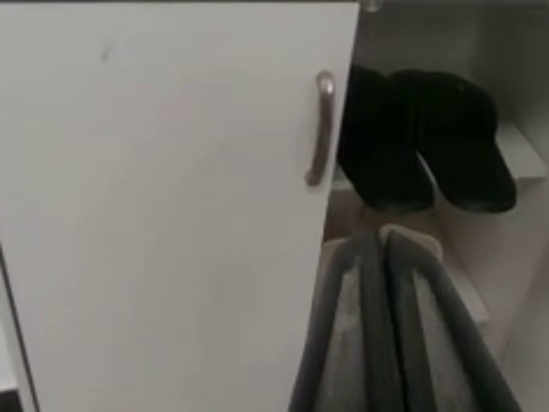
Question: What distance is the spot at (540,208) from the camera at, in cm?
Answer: about 84.2 centimeters

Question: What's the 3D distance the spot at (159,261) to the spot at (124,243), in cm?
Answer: about 3.8 centimeters

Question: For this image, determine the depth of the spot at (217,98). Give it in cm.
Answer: about 57.5 centimeters

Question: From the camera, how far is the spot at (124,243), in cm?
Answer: about 63.9 centimeters

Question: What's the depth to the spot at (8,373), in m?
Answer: about 1.160 meters

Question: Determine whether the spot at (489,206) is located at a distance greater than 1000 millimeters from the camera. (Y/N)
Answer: N

